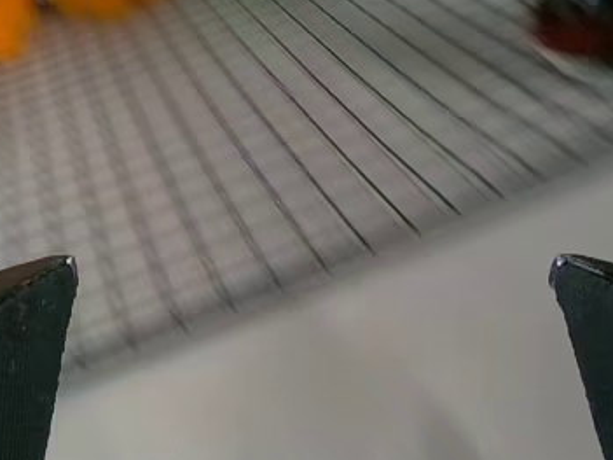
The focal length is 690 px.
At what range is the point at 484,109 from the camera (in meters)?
0.225

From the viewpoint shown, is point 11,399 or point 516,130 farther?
point 516,130

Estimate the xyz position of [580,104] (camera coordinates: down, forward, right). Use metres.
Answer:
(-0.039, 0.216, 0.083)

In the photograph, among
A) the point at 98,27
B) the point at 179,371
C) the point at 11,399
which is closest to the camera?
the point at 11,399

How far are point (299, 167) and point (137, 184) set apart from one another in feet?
0.188

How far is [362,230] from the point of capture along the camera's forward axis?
19.5 centimetres

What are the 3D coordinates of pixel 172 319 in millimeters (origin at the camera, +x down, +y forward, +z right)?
(24, 182, -36)

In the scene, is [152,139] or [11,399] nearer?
[11,399]

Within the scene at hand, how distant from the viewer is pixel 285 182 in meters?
0.219

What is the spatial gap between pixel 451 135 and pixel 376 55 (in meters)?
0.061

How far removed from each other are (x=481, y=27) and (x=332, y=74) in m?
0.058

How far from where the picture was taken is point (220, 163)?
0.234 metres

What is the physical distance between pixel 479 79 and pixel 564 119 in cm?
3.6

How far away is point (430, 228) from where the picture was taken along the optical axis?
0.190 meters

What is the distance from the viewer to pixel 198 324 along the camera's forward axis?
179 mm

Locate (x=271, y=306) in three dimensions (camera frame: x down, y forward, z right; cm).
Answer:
(2.0, 17.9, -0.9)

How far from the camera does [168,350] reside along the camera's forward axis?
0.568 feet

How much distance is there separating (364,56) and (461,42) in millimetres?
36

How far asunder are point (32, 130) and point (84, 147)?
0.112ft

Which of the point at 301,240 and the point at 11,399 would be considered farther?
the point at 301,240

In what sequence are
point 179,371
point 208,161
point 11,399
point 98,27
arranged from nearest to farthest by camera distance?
point 11,399
point 179,371
point 208,161
point 98,27

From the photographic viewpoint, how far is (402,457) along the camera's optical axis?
0.141m

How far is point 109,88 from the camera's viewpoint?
0.292 m
